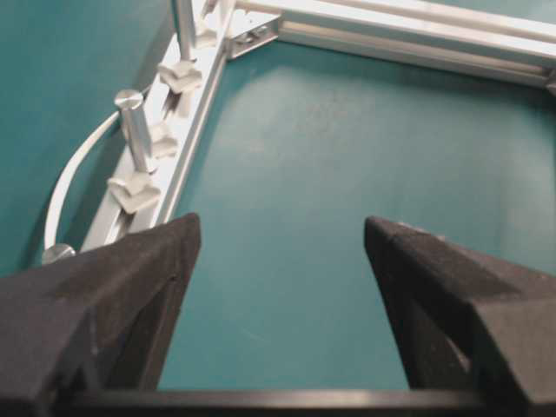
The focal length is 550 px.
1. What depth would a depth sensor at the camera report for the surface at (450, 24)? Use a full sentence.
The surface at (450, 24) lies at roughly 354 mm from the camera.
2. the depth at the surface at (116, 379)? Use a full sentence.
From the viewpoint of this photo, the surface at (116, 379) is 120 mm away.
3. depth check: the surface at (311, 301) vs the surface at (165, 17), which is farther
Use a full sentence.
Of the surface at (311, 301) and the surface at (165, 17), the one with the larger depth is the surface at (165, 17).
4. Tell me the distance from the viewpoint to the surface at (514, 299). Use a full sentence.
Measured from the camera, the surface at (514, 299) is 92 mm away.
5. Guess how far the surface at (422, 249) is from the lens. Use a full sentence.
The surface at (422, 249) sits 122 mm from the camera.
